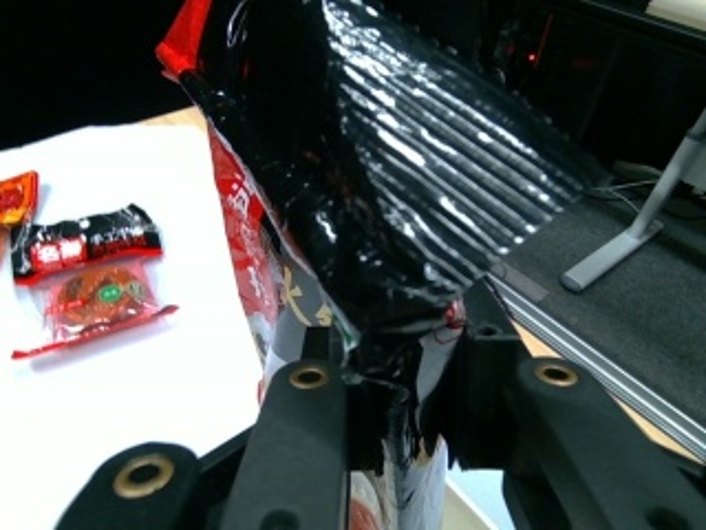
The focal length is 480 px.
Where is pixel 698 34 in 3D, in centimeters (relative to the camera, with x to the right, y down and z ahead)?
(56.7, -37.9, 77.1)

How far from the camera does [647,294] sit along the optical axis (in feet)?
4.555

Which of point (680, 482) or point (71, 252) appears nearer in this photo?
point (680, 482)

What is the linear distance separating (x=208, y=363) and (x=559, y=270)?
1310 millimetres

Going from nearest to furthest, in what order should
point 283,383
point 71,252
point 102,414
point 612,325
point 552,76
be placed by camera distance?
point 283,383 → point 102,414 → point 71,252 → point 612,325 → point 552,76

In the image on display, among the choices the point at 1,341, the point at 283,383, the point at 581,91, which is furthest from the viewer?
the point at 581,91

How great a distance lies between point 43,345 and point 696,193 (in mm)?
2036

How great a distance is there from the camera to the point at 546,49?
1.793 metres

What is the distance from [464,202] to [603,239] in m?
1.711

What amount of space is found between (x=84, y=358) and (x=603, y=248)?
4.930 ft

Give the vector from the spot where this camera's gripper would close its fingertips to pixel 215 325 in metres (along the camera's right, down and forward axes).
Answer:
(-0.122, 0.043, 0.279)

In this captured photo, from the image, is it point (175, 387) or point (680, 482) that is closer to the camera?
point (680, 482)

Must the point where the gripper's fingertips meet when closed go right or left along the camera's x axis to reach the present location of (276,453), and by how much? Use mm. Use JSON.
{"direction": "left", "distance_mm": 20}

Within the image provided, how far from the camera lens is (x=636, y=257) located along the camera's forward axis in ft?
4.944

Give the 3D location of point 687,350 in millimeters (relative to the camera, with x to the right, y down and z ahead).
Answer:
(890, 226, 1252)

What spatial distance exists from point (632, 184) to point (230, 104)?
1.960 m

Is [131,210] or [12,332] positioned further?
[131,210]

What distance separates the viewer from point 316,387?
7.0 cm

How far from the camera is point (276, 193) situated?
0.073 metres

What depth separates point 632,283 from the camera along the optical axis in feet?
4.657

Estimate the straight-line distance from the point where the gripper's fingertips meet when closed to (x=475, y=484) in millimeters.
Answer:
251

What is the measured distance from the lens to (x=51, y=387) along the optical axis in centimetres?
34.3

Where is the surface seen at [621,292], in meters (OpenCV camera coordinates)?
(0.790, 0.081, 1.392)

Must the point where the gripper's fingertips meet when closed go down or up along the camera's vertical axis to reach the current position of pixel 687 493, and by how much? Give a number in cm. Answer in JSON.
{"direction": "down", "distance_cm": 1.7}

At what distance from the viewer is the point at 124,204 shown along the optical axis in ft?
1.622

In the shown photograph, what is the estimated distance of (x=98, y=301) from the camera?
1.227 ft

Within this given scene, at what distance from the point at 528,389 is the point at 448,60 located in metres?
0.048
